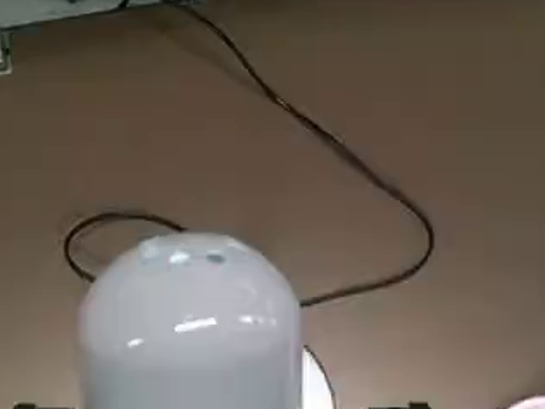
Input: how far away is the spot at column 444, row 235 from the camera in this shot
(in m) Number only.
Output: 0.535
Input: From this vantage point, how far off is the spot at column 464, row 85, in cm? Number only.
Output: 58.9
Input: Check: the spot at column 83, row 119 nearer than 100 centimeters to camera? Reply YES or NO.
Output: YES
